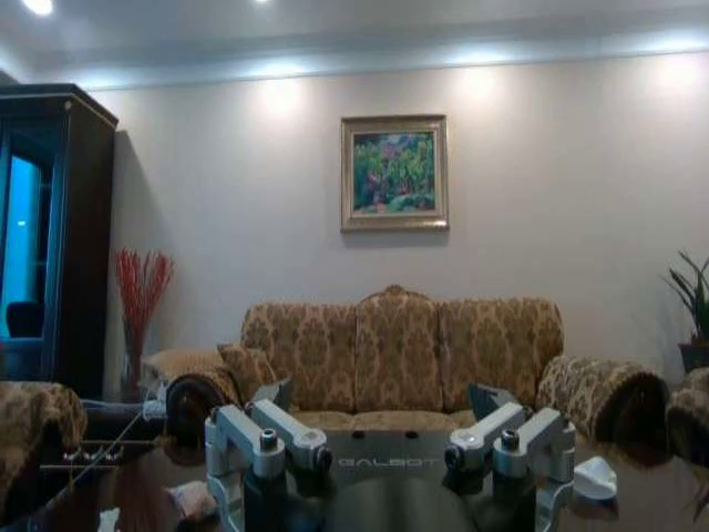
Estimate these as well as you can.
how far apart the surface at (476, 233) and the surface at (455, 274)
0.3 meters.
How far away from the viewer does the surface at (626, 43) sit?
2.7 meters.
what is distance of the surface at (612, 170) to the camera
2.6 meters.
